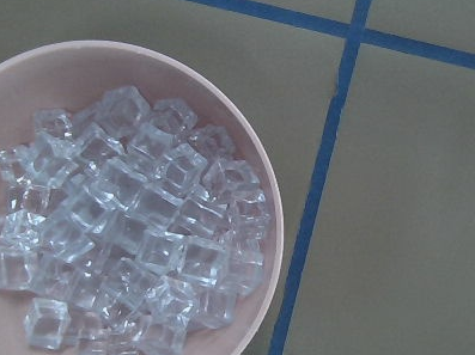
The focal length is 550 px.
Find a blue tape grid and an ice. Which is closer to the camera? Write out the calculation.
Blue tape grid: at (354, 32), depth ≈ 38.1 cm
Ice: at (46, 323), depth ≈ 34.3 cm
Compare the depths: 34.3 < 38.1
Answer: ice
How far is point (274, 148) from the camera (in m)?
0.385
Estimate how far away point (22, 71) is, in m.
0.298
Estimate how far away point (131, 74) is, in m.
0.319
